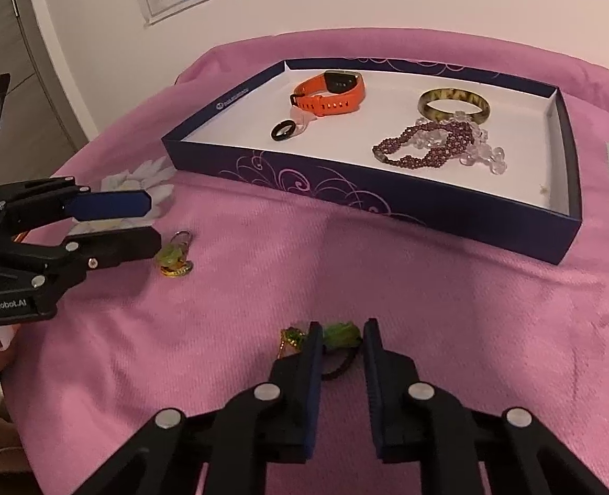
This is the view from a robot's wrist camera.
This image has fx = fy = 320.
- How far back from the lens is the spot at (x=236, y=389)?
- About 12.5 cm from the camera.
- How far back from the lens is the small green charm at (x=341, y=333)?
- About 12.4 cm from the camera.
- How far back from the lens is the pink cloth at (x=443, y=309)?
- About 12.6 cm from the camera.
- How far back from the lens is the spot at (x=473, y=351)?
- About 11.0 cm from the camera.
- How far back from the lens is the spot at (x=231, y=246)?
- About 18.3 cm from the camera.
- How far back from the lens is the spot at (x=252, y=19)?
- About 42.4 cm from the camera.
